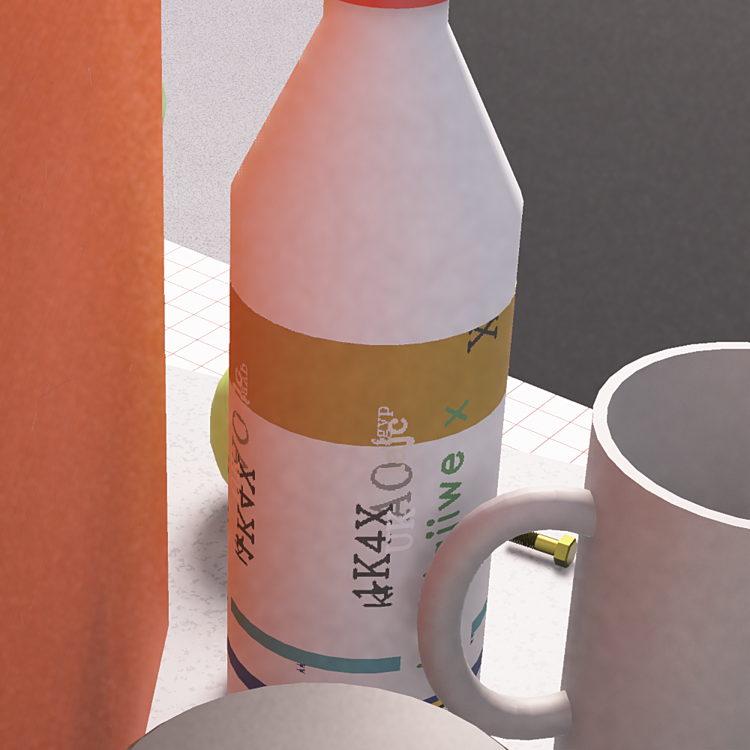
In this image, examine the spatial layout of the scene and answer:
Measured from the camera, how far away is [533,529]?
0.421 m

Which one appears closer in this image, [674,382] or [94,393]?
[94,393]

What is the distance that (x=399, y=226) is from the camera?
1.307 ft

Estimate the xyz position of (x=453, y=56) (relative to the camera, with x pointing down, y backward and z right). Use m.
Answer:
(-0.066, -0.404, 0.016)

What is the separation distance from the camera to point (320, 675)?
17.91 inches

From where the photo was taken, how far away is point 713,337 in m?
0.922

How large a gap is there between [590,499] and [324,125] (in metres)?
0.099

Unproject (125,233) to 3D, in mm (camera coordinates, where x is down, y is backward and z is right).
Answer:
(-29, -396, -51)

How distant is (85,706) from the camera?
37.9 centimetres

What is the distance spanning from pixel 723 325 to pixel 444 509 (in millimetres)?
505

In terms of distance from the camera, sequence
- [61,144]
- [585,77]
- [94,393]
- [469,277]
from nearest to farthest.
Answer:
[61,144] → [94,393] → [469,277] → [585,77]

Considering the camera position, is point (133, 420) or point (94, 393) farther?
point (133, 420)

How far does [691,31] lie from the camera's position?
86.5 cm

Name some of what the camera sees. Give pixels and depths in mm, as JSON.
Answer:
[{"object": "mug", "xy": [630, 571], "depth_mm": 413}]

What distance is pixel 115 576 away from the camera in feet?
1.349

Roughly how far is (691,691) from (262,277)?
12.7 centimetres

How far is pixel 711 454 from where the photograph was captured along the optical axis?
468 mm
